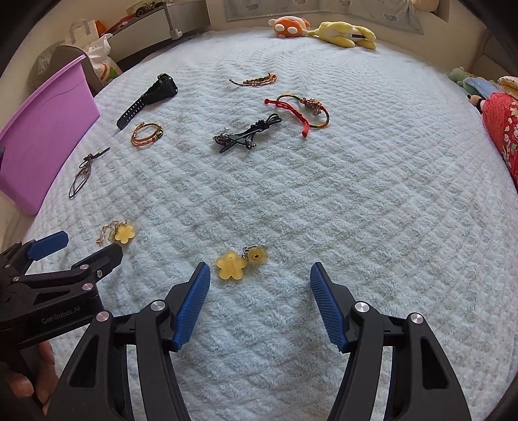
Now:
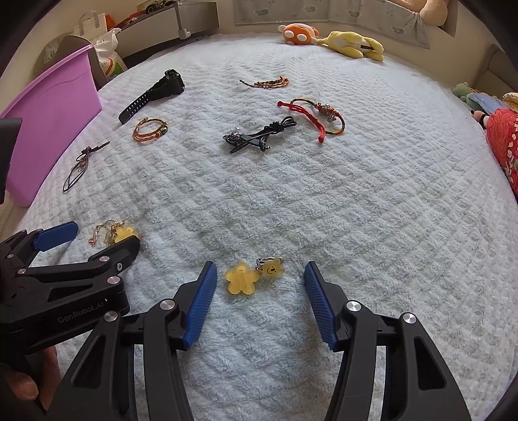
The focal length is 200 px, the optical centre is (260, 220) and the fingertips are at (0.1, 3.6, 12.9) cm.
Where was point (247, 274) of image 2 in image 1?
[236, 261]
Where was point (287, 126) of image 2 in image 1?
[272, 123]
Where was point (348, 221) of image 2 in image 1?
[329, 209]
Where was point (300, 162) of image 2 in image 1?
[284, 157]
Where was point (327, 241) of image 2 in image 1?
[309, 227]
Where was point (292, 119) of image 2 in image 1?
[277, 116]
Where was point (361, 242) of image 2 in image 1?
[342, 229]
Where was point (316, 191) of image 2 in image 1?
[298, 184]
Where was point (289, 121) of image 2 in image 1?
[275, 118]
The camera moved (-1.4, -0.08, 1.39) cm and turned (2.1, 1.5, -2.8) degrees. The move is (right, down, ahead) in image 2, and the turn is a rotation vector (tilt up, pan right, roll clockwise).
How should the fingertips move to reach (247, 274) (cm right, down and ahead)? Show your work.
Same point in image 1: (236, 261)
Lens distortion: small
Corrected for the turn = (236, 261) rotated by (-2.1, -1.5, 2.8) degrees = (228, 267)
Disparity in x = 228 - 247 = -19 px
Pixels from centre = 228 - 260 = -32 px
Depth = (focal length * move right - pixels from centre * move ahead) / disparity = (200 * (-1.4) - (-32) * 1.39) / (-19) = (-280 - (-44.48)) / (-19) = -235.52 / (-19) = 12.4 cm
Right of the camera = (x - centre x) * depth / focal length = (247 - 260) * 12.4 / 200 = -0.8 cm
Down from the camera = (y - centre y) * depth / focal length = (274 - 220) * 12.4 / 200 = 3.3 cm
From the fingertips = (right, down, depth) - fingertips = (-0.8, 3.3, 12.4) - (0.1, 3.6, 12.9) = (-0.9, -0.3, -0.5) cm
Between the fingers? yes
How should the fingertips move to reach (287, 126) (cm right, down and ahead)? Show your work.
Same point in image 1: (272, 123)
Lens distortion: small
Corrected for the turn = (272, 123) rotated by (-2.1, -1.5, 2.8) degrees = (271, 133)
Disparity in x = 271 - 287 = -16 px
Pixels from centre = 271 - 260 = 11 px
Depth = (focal length * move right - pixels from centre * move ahead) / disparity = (200 * (-1.4) - 11 * 1.39) / (-16) = (-280 - 15.29) / (-16) = -295.29 / (-16) = 18.5 cm
Right of the camera ≈ 2.7 cm
Down from the camera ≈ -9.6 cm
From the fingertips = (right, down, depth) - fingertips = (2.7, -9.6, 18.5) - (0.1, 3.6, 12.9) = (2.6, -13.2, 5.6) cm
Between the fingers? no
